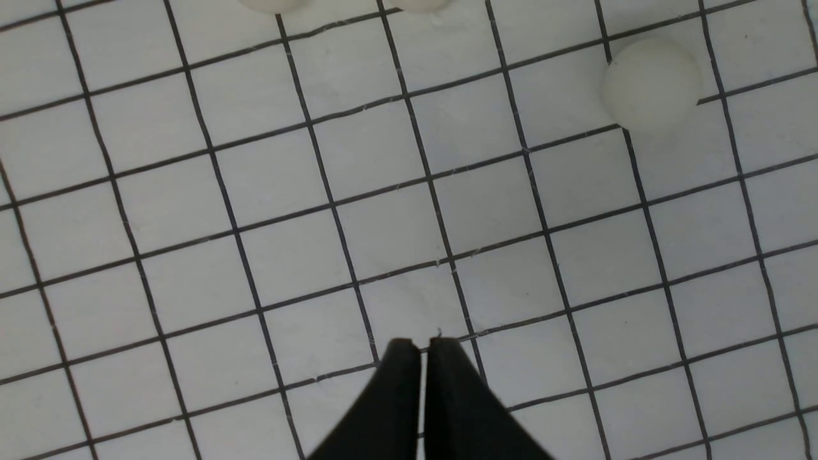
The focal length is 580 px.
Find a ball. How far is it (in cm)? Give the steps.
Location: (652, 85)
Edge pixels: (619, 54), (684, 118)
Span in pixels = sqrt((684 - 619)**2 + (118 - 54)**2) = 91 px
Physical span ~ 3.9 cm
Depth = focal length * physical span / span in pixels = 580 * 3.9 / 91 = 24.9 cm
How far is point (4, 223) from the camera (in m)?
0.27
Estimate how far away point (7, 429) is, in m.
0.28
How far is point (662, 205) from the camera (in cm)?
27.5
